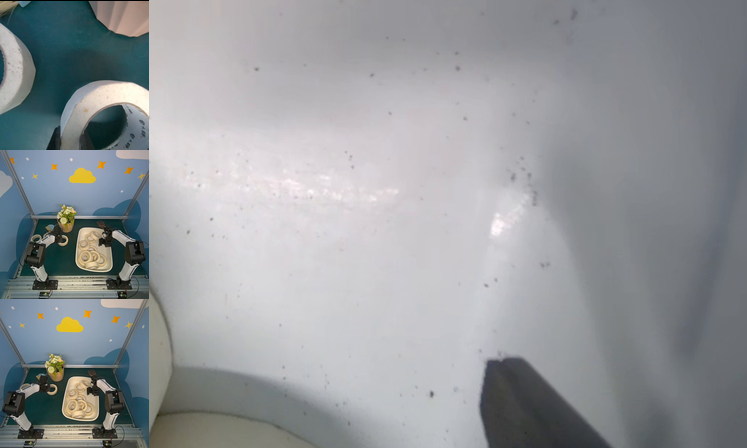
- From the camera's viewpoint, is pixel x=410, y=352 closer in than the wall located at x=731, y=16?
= No
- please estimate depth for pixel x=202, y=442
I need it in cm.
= 15.6
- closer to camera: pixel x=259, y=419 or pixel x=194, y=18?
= pixel x=194, y=18
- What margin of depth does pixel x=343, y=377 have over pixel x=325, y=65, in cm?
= 5.4
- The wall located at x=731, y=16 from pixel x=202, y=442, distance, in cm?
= 17.7
